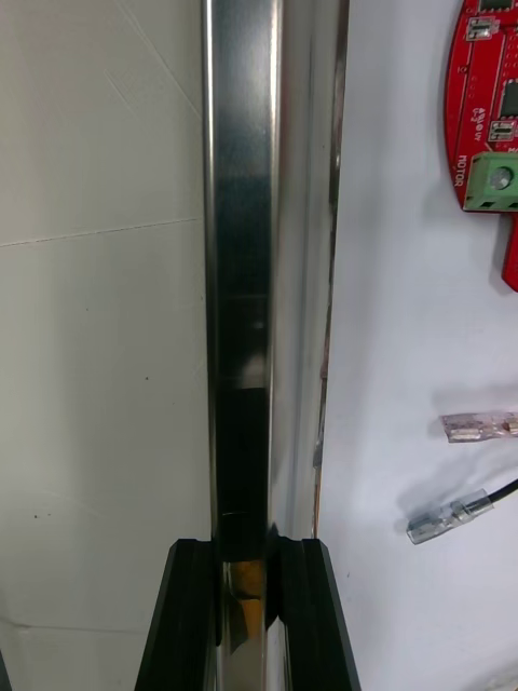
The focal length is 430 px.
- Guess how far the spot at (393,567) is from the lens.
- 0.121 metres.
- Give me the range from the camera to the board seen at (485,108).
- 0.082 metres.
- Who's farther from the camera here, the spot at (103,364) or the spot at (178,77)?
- The spot at (103,364).
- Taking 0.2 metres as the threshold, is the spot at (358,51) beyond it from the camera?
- Nope.
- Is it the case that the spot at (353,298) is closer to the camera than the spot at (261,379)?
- Nope.
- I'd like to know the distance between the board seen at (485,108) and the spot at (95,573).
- 0.160 metres.
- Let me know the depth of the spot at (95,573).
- 0.133 metres.
